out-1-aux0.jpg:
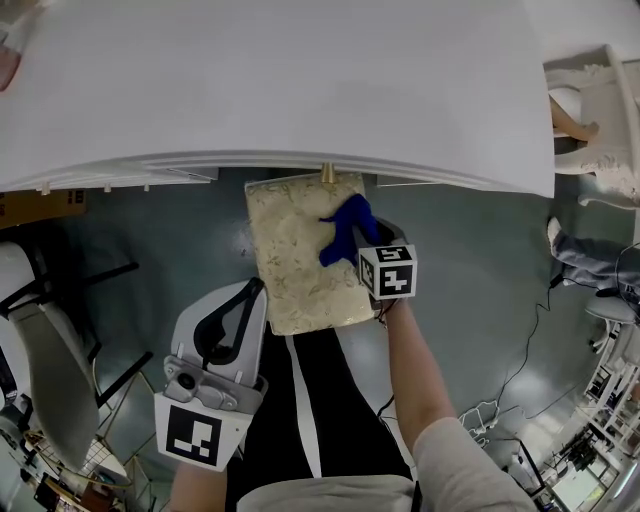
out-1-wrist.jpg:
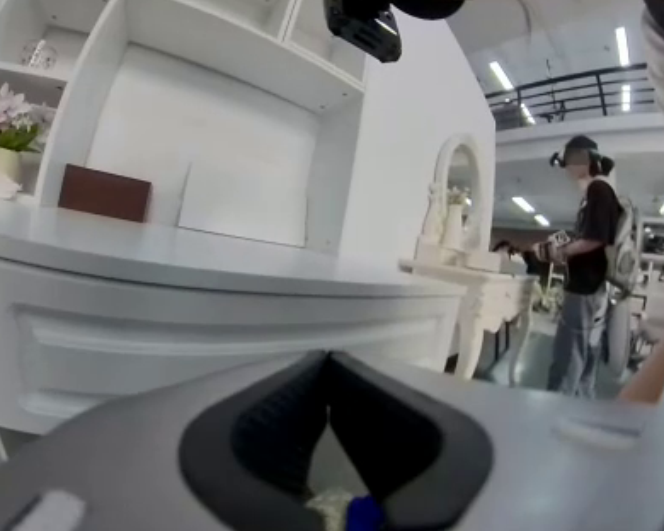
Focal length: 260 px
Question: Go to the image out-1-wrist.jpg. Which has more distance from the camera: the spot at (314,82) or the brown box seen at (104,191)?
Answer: Probably the spot at (314,82).

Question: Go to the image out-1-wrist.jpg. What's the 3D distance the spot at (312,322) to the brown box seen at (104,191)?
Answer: I'd say 0.548 metres.

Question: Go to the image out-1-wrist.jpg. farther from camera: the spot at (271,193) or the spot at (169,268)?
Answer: The spot at (271,193) is the farther one.

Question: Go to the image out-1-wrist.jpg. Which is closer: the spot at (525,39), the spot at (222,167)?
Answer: It looks like the spot at (222,167) is nearer.

